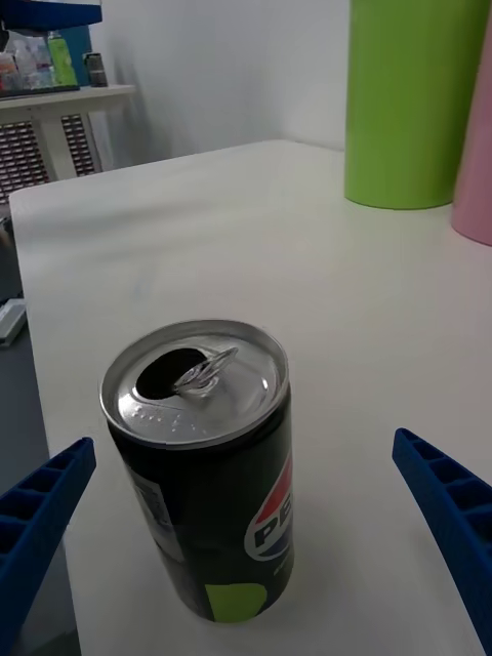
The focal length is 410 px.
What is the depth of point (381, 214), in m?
0.490
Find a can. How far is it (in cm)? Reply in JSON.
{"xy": [204, 436], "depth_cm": 9.5}
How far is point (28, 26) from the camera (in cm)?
37.9
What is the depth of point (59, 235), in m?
0.522
